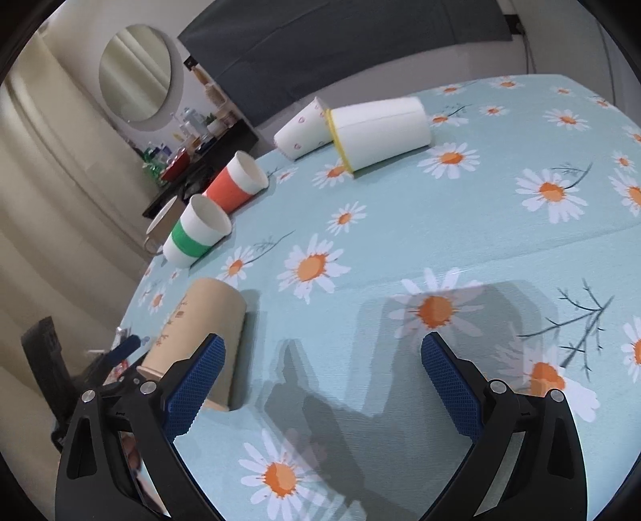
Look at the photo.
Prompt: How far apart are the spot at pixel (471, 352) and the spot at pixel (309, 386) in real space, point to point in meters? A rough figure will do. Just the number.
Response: 0.09

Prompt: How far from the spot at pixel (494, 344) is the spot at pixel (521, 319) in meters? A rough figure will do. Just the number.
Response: 0.02

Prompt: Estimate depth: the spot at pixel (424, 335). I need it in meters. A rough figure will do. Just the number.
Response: 0.12

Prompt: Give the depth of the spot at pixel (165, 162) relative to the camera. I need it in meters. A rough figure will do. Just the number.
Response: 1.06

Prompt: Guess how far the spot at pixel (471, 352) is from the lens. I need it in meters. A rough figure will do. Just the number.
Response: 0.10

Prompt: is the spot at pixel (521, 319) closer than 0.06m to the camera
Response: No.

